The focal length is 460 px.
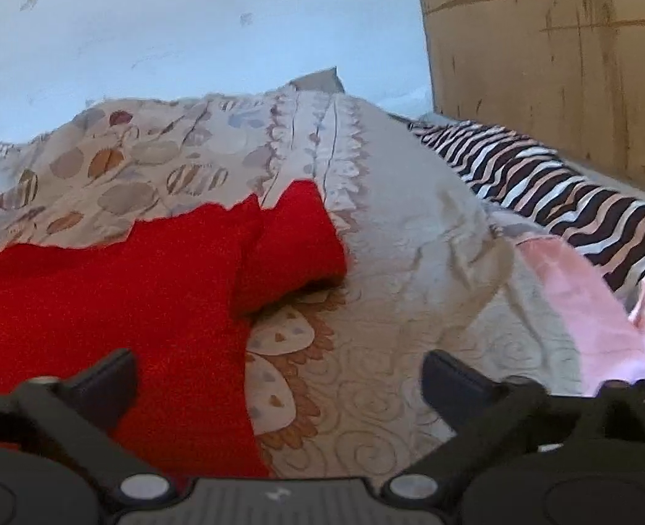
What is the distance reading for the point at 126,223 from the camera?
461 millimetres

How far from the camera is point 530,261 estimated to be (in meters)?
0.315

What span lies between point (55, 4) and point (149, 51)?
1.420ft

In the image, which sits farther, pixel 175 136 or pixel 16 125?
pixel 16 125

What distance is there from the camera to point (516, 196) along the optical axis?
0.497 m

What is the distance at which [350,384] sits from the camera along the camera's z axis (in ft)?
0.586

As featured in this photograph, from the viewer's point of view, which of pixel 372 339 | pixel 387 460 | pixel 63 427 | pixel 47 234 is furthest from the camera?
pixel 47 234

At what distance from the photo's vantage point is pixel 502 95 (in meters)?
1.039

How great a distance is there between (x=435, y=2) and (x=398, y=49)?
235 millimetres

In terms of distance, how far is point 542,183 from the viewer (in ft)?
1.542

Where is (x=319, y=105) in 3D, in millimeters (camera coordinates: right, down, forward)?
(-2, -260, 731)

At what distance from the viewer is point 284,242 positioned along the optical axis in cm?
26.0

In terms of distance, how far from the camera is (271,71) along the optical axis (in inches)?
57.28

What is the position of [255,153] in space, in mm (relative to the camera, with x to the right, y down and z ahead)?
(-88, -145, 595)

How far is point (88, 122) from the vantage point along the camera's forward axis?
0.705 metres

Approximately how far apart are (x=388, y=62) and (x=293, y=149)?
1.084m

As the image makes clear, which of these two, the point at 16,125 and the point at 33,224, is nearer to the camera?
the point at 33,224

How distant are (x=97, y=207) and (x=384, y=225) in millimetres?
341

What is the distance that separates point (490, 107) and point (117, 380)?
47.85 inches

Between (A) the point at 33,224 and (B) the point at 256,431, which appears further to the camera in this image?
(A) the point at 33,224

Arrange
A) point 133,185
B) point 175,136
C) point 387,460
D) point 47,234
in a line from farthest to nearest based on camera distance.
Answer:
1. point 175,136
2. point 133,185
3. point 47,234
4. point 387,460

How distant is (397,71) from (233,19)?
596mm

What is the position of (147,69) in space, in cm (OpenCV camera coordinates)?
(-59.5, -66.7, 140.2)
